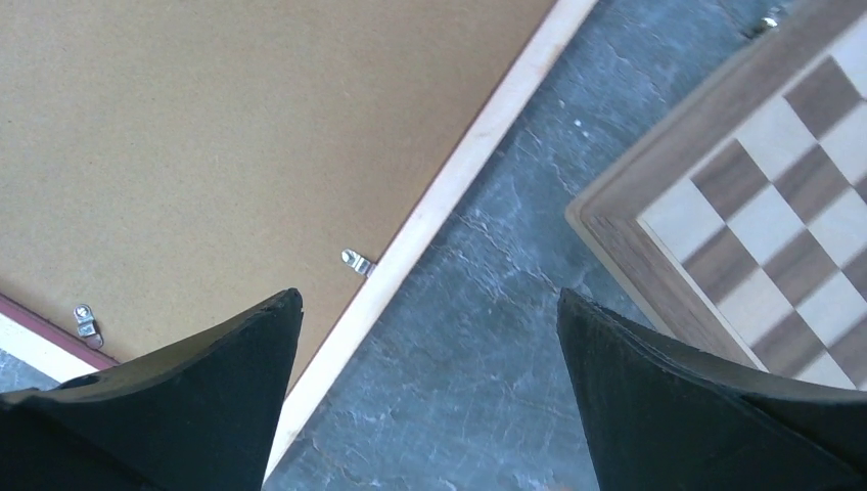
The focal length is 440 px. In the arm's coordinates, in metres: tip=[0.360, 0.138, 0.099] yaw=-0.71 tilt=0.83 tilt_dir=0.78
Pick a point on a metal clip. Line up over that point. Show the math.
Metal clip: at (88, 332)
Where the gripper would land: (416, 269)
Error right in the image ≈ -0.166 m
Error up in the image ≈ -0.029 m
Image right, in the arm's axes = (cos(yaw), sin(yaw)) = (cos(-0.71), sin(-0.71)) = (0.758, -0.652)
Image up, in the arm's axes = (-sin(yaw), cos(yaw)) = (0.652, 0.758)
Move = error right * image right + error up * image up = -0.166 * (0.758, -0.652) + (-0.029) * (0.652, 0.758) = (-0.145, 0.086) m
Goal = tip + move = (0.360, 0.138) + (-0.145, 0.086) = (0.215, 0.224) m
Distance to move = sqrt((-0.145)^2 + 0.086^2) = 0.169 m
Lined up already (within 0.02 m)? 0.169 >= 0.02, so no
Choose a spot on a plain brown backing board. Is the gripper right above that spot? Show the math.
Plain brown backing board: at (230, 133)
Where the gripper would land: (416, 269)
Error right in the image ≈ -0.092 m
Error up in the image ≈ 0.070 m
Image right, in the arm's axes = (cos(yaw), sin(yaw)) = (cos(-0.71), sin(-0.71)) = (0.758, -0.652)
Image up, in the arm's axes = (-sin(yaw), cos(yaw)) = (0.652, 0.758)
Move = error right * image right + error up * image up = -0.092 * (0.758, -0.652) + 0.070 * (0.652, 0.758) = (-0.024, 0.113) m
Goal = tip + move = (0.360, 0.138) + (-0.024, 0.113) = (0.336, 0.251) m
Distance to move = sqrt((-0.024)^2 + 0.113^2) = 0.116 m
Lined up (within 0.02 m)? 0.116 >= 0.02, so no
